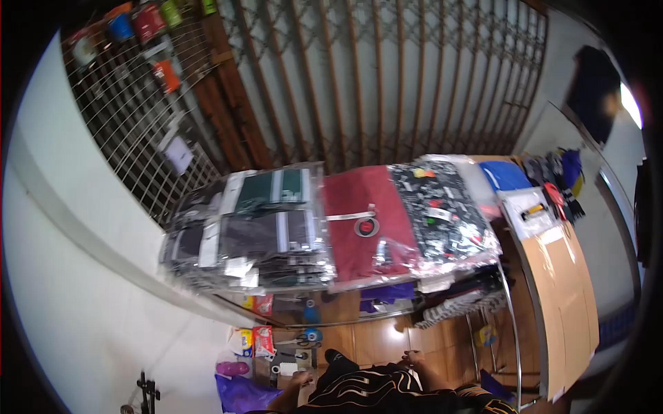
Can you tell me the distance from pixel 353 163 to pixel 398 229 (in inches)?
56.31

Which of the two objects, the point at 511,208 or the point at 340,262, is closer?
the point at 340,262

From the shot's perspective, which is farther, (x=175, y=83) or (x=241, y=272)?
(x=175, y=83)

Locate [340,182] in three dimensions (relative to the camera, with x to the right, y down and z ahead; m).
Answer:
(0.043, -0.094, 0.673)

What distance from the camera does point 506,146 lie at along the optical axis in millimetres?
1600

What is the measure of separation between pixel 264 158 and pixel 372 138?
946 millimetres

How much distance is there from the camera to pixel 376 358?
120.8 cm

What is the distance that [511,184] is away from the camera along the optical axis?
2.669 ft

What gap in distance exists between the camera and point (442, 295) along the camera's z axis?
0.824 m

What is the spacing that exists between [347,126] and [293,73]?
59.5cm

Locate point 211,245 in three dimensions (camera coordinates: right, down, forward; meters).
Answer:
(-0.260, 0.075, 0.421)

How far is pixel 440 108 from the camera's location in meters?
1.364

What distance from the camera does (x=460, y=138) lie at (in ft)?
5.225

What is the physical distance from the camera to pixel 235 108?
1.304 m

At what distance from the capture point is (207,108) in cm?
132.2

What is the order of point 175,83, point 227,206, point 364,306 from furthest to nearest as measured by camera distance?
point 364,306, point 175,83, point 227,206

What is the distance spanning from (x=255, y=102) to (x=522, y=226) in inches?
69.90

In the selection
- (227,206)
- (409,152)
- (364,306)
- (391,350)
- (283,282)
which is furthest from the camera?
(409,152)

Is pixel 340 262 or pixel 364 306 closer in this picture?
pixel 340 262

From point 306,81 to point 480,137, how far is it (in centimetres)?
164.2

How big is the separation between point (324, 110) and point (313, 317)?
1548 millimetres

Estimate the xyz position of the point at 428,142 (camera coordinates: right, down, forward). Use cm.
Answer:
(88.7, -61.7, 164.0)

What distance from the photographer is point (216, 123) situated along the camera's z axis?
1.437m
